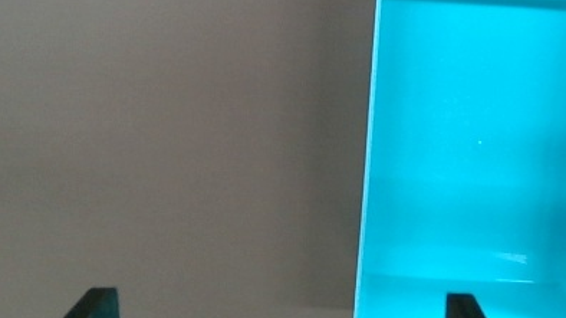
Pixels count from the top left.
- Before grasping the turquoise bin at (519, 89), should you move the gripper right? Write 1 for yes and 0 for no.
= 1
- Approach-axis distance from fingertips to the turquoise bin at (519, 89), please. Give it in cm. Just the number.
= 39.2
- Homework: in the wrist camera image, how far above or below the gripper axis is the turquoise bin at (519, 89)? Give it in cm. Just the number. Positive means up.
= 2.5
